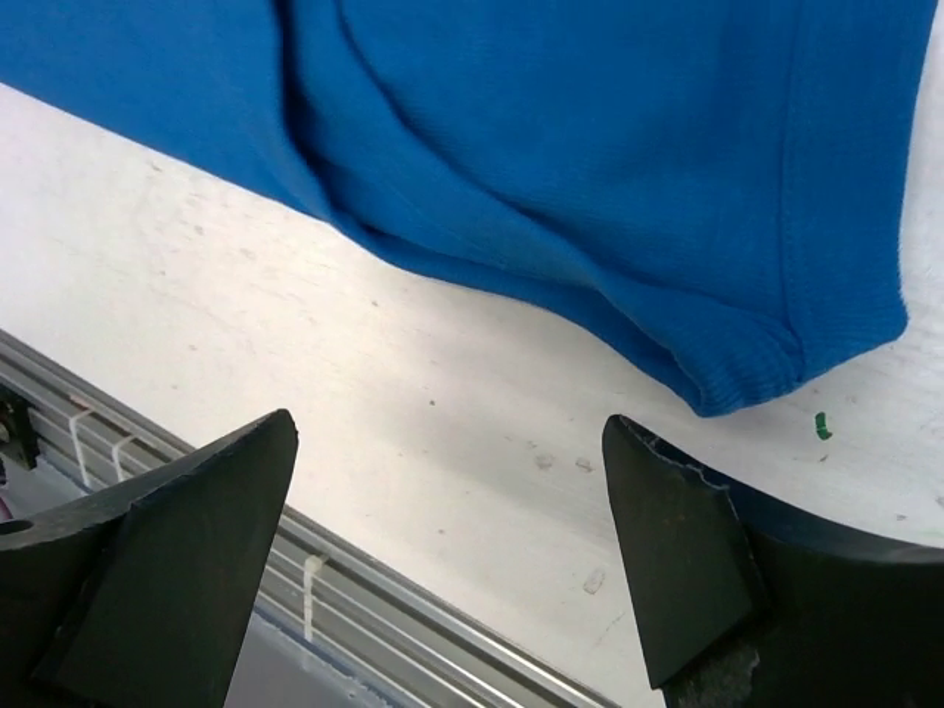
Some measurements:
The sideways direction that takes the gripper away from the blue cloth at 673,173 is left.
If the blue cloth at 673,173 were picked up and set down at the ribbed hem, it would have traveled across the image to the right.
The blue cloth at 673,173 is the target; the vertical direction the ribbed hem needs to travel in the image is down.
